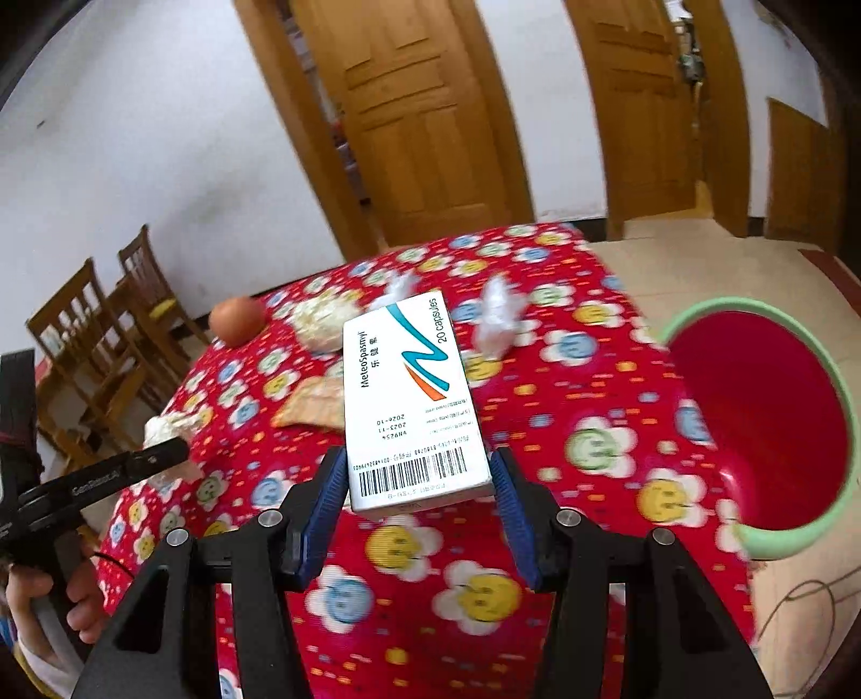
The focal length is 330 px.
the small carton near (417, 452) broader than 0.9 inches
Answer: yes
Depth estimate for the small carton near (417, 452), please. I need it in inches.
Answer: 4.2 inches
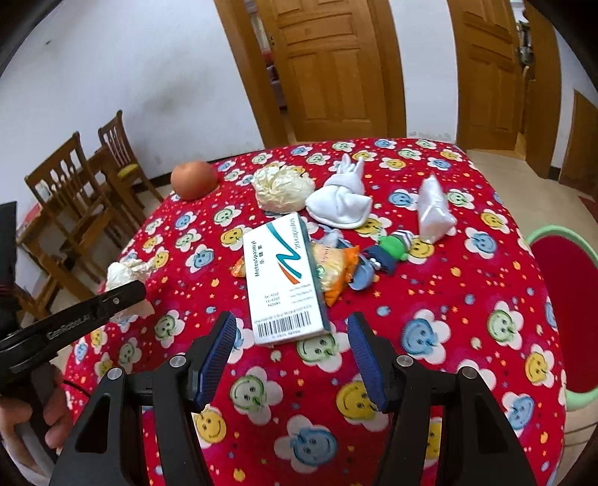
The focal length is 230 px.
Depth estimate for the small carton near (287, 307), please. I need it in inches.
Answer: 5.6 inches
